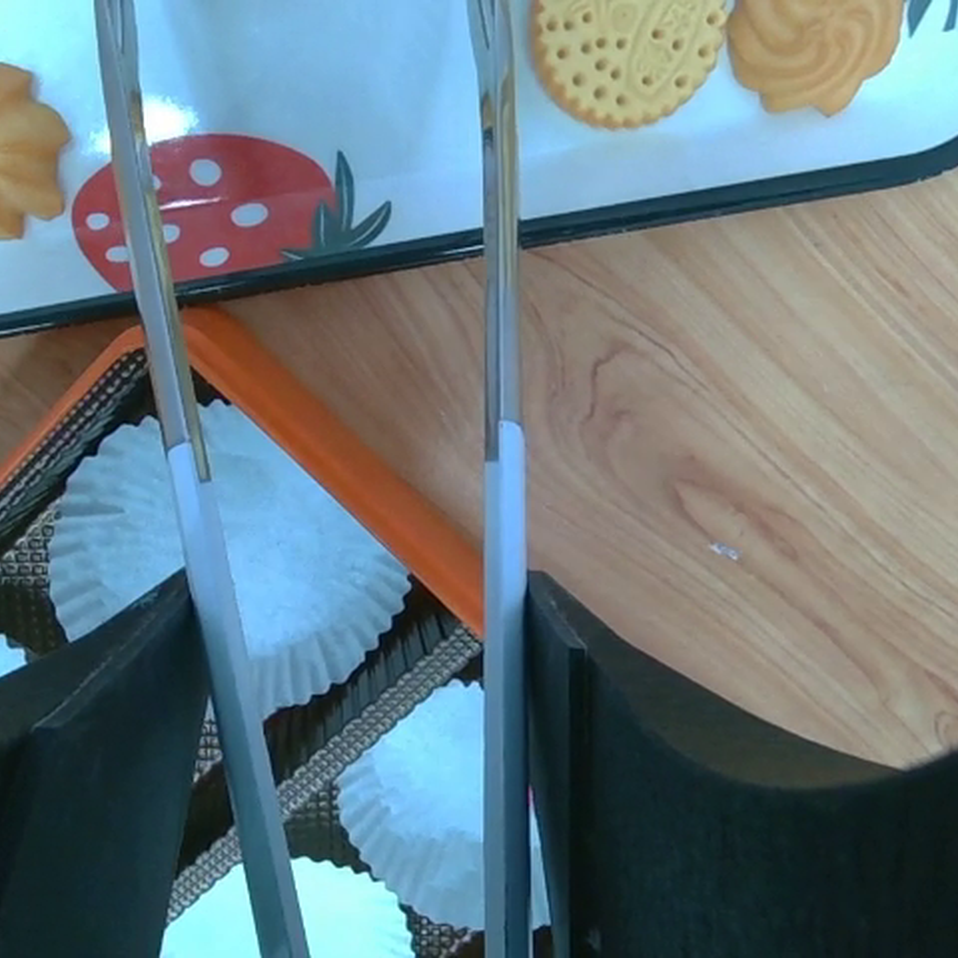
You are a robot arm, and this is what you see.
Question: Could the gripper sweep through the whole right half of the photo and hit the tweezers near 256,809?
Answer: no

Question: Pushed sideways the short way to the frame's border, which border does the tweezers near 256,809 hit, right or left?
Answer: left

